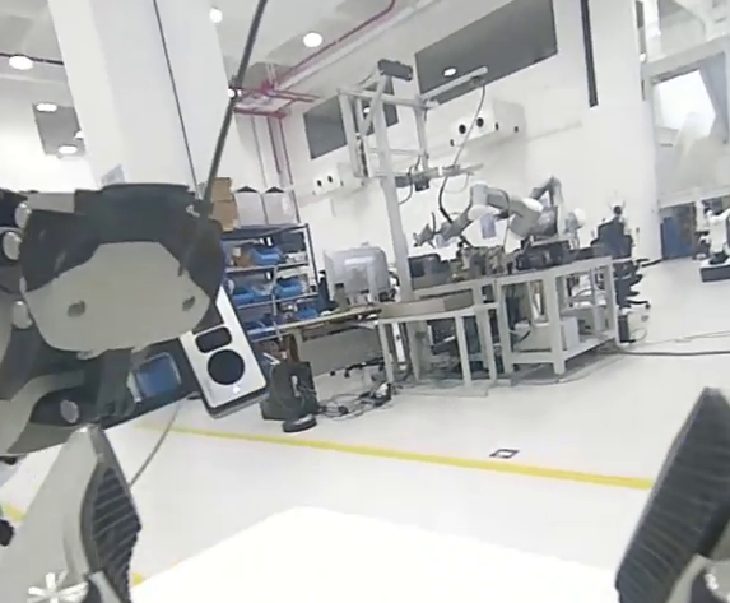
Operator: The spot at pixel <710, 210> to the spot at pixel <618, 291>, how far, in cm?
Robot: approximately 257.4 cm
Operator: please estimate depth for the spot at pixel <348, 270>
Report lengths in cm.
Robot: approximately 459.5 cm
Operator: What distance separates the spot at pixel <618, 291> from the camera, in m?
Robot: approximately 4.586 m
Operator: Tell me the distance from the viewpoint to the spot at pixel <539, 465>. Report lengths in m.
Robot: approximately 2.466 m
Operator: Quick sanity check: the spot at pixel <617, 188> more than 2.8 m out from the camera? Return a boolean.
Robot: true
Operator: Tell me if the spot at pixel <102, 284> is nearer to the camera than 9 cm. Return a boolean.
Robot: false
